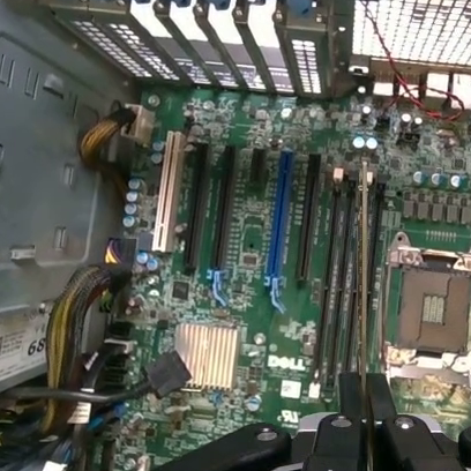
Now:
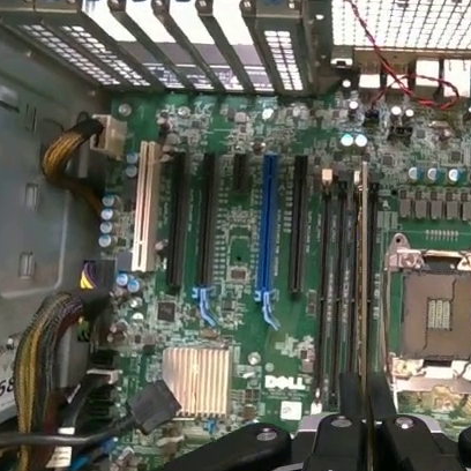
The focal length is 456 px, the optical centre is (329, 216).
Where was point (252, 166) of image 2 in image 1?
[269, 161]
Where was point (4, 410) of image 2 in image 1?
[33, 367]
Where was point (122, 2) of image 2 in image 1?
[167, 7]
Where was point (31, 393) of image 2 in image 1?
[61, 352]
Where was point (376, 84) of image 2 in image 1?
[389, 92]
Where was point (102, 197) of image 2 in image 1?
[128, 181]
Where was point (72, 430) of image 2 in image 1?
[92, 390]
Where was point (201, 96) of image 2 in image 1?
[225, 92]
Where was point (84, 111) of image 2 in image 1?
[117, 100]
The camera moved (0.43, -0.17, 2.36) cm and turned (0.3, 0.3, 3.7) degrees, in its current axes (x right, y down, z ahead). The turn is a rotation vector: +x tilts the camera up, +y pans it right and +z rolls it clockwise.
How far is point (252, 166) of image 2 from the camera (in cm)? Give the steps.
Match in image 1: (269, 161)
Lens distortion: small
With the camera's turn undone = (269, 161) rotated by (-0.3, -0.3, -3.7) degrees = (263, 167)
Parallax in x = 263 - 252 = 11 px
Pixels from centre = 263 - 329 = -66 px
Depth = (focal length * move right - pixels from centre * move ahead) / parallax = (456 * 0.43 - (-66) * 2.36) / 11 = (196.08 - (-155.76)) / 11 = 351.84 / 11 = 32.0 cm
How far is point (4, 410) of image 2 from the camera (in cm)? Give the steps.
Match in image 1: (33, 367)
Lens distortion: too large to triangulate
Depth ~ 24.1 cm
